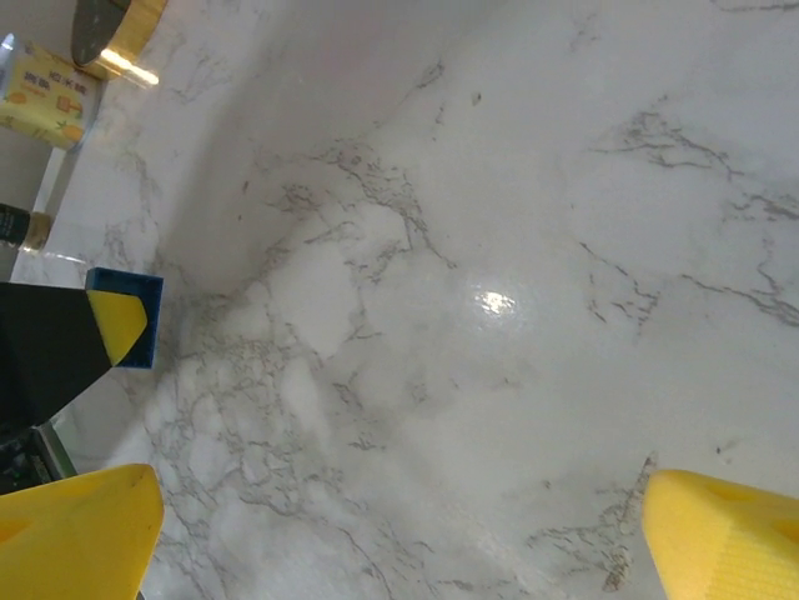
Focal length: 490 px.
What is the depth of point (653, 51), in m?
0.137
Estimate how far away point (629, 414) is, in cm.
12.4
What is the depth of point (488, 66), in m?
0.171
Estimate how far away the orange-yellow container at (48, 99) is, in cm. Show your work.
True size ≈ 6.8 cm
Edge pixels: (26, 133), (57, 57)
Size in pixels = √((57 - 26)² + (133 - 57)²) = 82 px
Distance from the camera = focal length × true size / size in pixels = 490 × 6.8 / 82 = 40.6 cm
